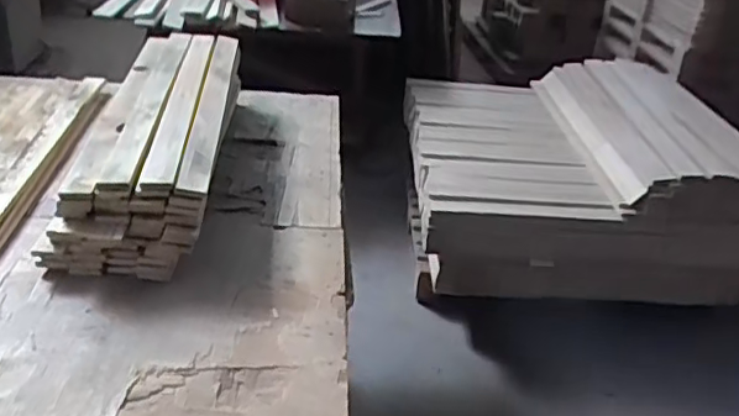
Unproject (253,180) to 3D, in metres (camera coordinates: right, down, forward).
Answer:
(-0.262, -0.062, 1.601)

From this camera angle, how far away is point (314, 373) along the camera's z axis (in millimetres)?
1110

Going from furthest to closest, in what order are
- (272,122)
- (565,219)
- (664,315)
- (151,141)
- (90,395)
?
1. (664,315)
2. (565,219)
3. (272,122)
4. (151,141)
5. (90,395)

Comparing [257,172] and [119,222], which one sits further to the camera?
[257,172]

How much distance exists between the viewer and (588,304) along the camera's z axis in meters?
2.21

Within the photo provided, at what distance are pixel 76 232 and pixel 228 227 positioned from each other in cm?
30.5

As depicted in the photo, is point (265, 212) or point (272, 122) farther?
point (272, 122)

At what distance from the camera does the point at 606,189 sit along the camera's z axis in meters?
2.31

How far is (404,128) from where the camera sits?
2543 mm

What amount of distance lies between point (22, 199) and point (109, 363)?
513 millimetres

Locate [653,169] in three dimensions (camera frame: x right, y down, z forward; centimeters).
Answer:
(108.3, -14.6, 268.6)

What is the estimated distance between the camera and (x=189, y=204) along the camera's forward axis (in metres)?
1.23

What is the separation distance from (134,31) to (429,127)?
108.4 cm

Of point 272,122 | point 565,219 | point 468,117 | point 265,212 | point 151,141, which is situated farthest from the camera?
point 468,117

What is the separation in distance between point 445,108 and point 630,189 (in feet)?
2.60

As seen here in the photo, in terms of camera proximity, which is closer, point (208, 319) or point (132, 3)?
point (208, 319)

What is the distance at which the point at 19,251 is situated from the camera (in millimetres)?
1297

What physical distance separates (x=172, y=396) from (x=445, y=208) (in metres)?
1.17

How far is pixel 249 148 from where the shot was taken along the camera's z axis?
1.73m

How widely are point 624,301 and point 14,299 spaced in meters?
1.78

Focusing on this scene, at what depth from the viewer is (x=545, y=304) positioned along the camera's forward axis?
86.21 inches

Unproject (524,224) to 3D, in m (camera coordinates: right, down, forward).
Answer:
(0.450, 0.047, 2.044)

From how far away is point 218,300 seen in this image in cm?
123.6
